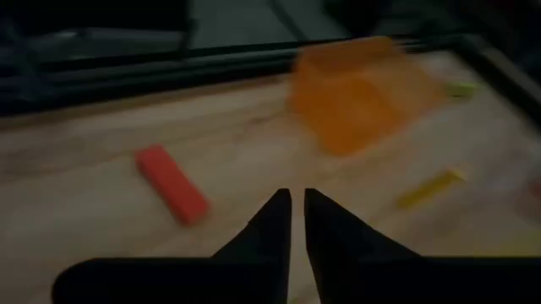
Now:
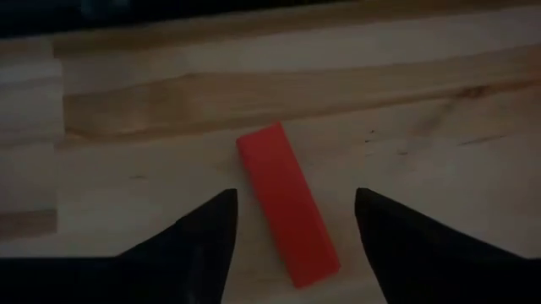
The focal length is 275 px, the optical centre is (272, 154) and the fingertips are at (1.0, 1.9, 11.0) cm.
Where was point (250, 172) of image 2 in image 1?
[148, 172]
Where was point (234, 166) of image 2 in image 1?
[137, 174]
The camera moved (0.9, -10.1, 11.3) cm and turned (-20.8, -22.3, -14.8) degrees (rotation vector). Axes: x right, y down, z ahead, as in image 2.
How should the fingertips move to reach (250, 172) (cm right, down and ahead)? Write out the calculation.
Match in image 1: (148, 172)
Lens distortion: small
With the camera's turn undone = (148, 172) rotated by (20.8, 22.3, 14.8) degrees = (271, 54)
Parallax in y = 54 - 172 = -118 px
Pixels from centre = 54 - 154 = -100 px
Depth = (focal length * move down - pixels from centre * move ahead) / parallax = (275 * (-10.1) - (-100) * 11.3) / (-118) = (-2777.5 - (-1130)) / (-118) = -1647.5 / (-118) = 14.0 cm
Right of the camera = (x - centre x) * depth / focal length = (250 - 272) * 14.0 / 275 = -1.1 cm
Down from the camera = (y - centre y) * depth / focal length = (172 - 154) * 14.0 / 275 = 0.9 cm
Offset = (right, down, depth) - fingertips = (-1.1, 0.9, 14.0) - (1.0, 1.9, 11.0) = (-2.1, -1.0, 3.0) cm
If I closed now, would that point be between the fingertips? no
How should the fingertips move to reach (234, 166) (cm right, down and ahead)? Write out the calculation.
Match in image 1: (137, 174)
Lens distortion: small
With the camera's turn undone = (137, 174) rotated by (20.8, 22.3, 14.8) degrees = (262, 54)
Parallax in y = 54 - 166 = -112 px
Pixels from centre = 54 - 154 = -100 px
Depth = (focal length * move down - pixels from centre * move ahead) / parallax = (275 * (-10.1) - (-100) * 11.3) / (-112) = (-2777.5 - (-1130)) / (-112) = -1647.5 / (-112) = 14.7 cm
Right of the camera = (x - centre x) * depth / focal length = (234 - 272) * 14.7 / 275 = -2.0 cm
Down from the camera = (y - centre y) * depth / focal length = (166 - 154) * 14.7 / 275 = 0.6 cm
Offset = (right, down, depth) - fingertips = (-2.0, 0.6, 14.7) - (1.0, 1.9, 11.0) = (-3.0, -1.3, 3.7) cm
If I closed now, would that point be between the fingertips? no
